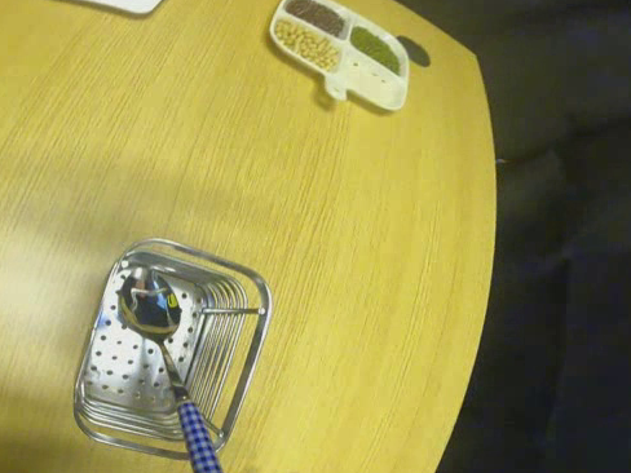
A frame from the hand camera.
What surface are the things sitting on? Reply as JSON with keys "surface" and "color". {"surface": "wood-grain table", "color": "yellowish tan"}
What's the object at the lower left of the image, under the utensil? It's a metal wire basket with a perforated bottom.
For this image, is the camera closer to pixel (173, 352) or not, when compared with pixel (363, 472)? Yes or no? Yes.
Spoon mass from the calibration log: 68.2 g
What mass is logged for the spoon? The spoon's logged mass is 68.2 g.
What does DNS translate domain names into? IP addresses
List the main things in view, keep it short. Metal basket, spoon, divided dish of beans or grains, table
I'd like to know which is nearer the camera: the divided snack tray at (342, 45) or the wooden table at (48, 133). Of the two, the divided snack tray at (342, 45) and the wooden table at (48, 133), the one nearest the camera is the wooden table.
